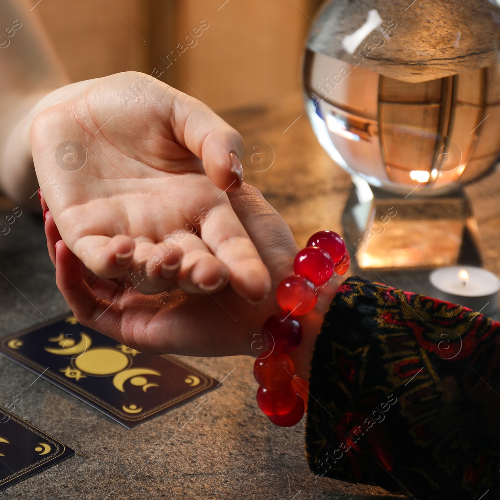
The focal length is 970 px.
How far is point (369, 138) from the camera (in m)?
0.502
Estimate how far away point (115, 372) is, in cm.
43.1
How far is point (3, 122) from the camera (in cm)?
57.4
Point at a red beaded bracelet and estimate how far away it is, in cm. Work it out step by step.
Location: (289, 331)
Edge pixels: (270, 420), (324, 231)
Apparent size = sqrt((324 - 270)^2 + (420 - 231)^2) = 197 px
Real size: about 7.7 cm
Depth = focal length * real size / apparent size = 970 * 7.7 / 197 = 37.9 cm
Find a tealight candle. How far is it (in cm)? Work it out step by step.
Location: (467, 288)
Edge pixels: (430, 277), (498, 296)
Apparent size = sqrt((498 - 430)^2 + (296 - 277)^2) = 71 px
Real size: about 3.5 cm
Depth = focal length * real size / apparent size = 970 * 3.5 / 71 = 47.8 cm
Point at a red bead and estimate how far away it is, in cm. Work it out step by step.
Location: (277, 401)
Edge pixels: (257, 401), (302, 400)
Apparent size = sqrt((302 - 257)^2 + (401 - 400)^2) = 45 px
Real size: about 1.8 cm
Depth = focal length * real size / apparent size = 970 * 1.8 / 45 = 38.8 cm
